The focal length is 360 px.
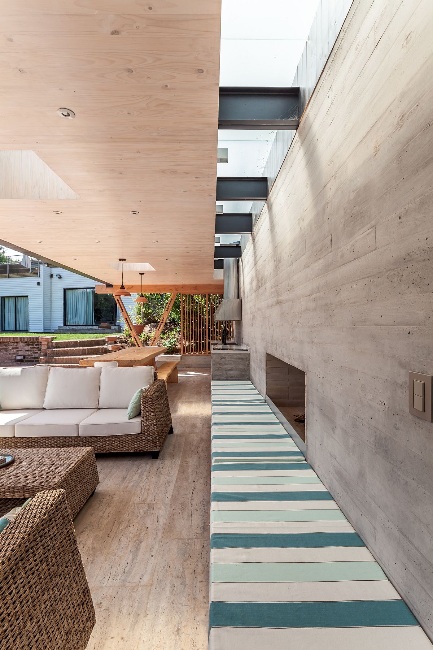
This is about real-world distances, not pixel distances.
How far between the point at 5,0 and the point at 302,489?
2183mm

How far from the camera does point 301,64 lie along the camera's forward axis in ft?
6.98

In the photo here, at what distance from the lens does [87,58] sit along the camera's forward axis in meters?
1.48

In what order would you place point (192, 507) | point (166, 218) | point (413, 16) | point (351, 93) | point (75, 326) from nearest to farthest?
point (413, 16), point (351, 93), point (192, 507), point (166, 218), point (75, 326)

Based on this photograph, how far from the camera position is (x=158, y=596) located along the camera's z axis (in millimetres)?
1634

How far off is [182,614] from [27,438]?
7.77 ft

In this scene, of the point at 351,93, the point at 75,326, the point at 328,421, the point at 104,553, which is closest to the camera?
the point at 351,93

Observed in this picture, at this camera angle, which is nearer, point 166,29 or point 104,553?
point 166,29

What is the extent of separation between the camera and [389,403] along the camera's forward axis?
107 centimetres

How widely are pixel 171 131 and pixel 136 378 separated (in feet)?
8.23

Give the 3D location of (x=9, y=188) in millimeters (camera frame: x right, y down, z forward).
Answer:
(-1821, -1200, 3182)

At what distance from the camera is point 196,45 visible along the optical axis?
142cm

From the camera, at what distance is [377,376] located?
1.14 meters

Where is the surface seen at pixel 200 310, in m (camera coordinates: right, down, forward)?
(-0.47, -0.43, 10.93)

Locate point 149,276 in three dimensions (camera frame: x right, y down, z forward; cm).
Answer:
(-157, -113, 851)

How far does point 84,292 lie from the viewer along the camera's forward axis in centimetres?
1592

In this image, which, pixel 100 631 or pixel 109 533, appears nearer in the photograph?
pixel 100 631

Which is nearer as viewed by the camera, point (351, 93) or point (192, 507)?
point (351, 93)

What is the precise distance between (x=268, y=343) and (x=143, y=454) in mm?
1622

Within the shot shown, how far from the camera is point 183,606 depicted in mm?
1579

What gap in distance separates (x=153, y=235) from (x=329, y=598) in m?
4.11

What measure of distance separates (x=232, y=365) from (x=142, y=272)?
368 cm

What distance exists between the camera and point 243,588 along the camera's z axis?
3.50 ft
